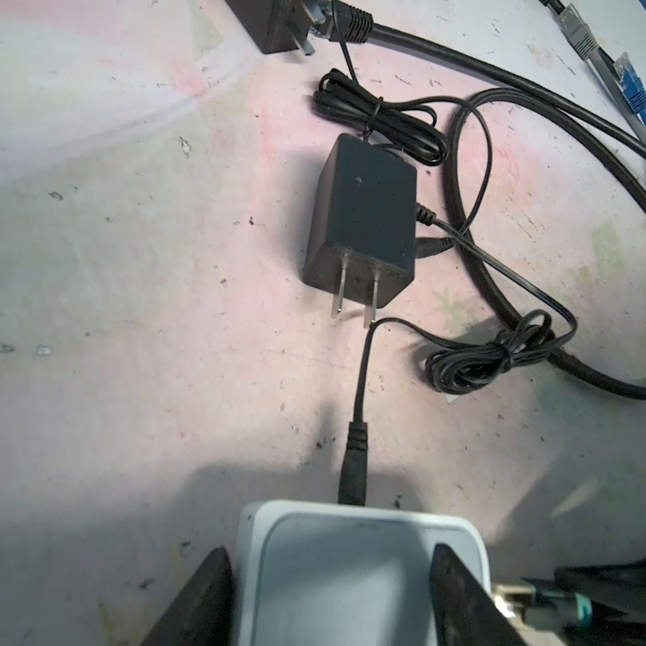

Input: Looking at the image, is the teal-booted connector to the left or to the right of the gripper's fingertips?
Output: right
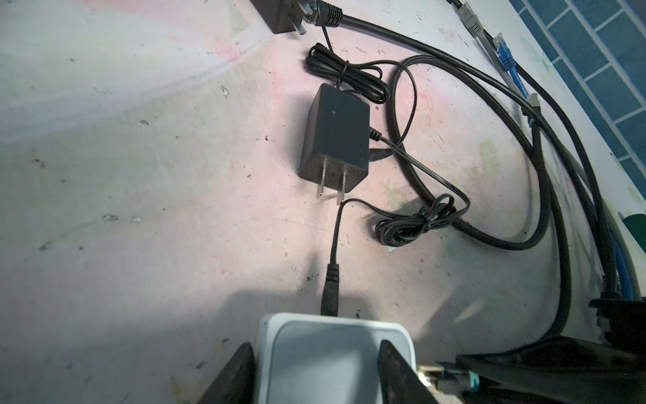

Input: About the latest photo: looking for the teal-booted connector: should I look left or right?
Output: right
